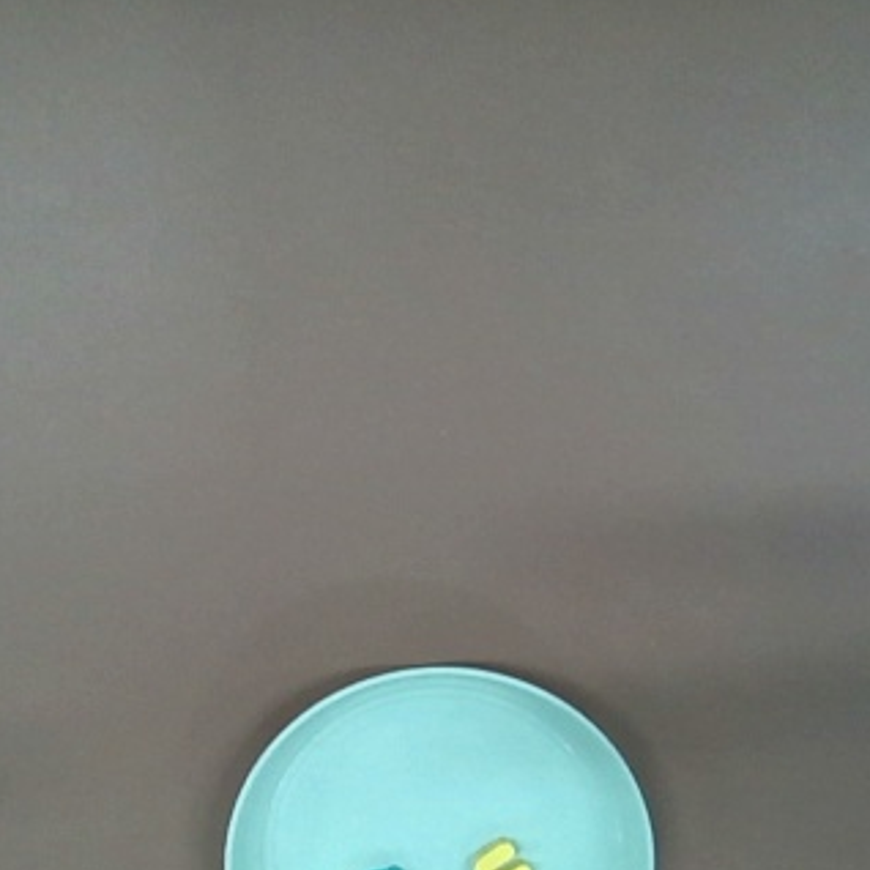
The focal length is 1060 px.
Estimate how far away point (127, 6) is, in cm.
43.3
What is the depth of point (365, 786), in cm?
50.0
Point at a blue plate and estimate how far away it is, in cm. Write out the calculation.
Position in the image: (417, 770)
Endpoints: (225, 864), (655, 864)
Size in pixels = 655 − 225 = 430 px
True size ≈ 19.8 cm
Distance from the camera = focal length × true size / size in pixels = 1060 × 19.8 / 430 = 48.8 cm
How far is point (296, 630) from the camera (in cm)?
48.9
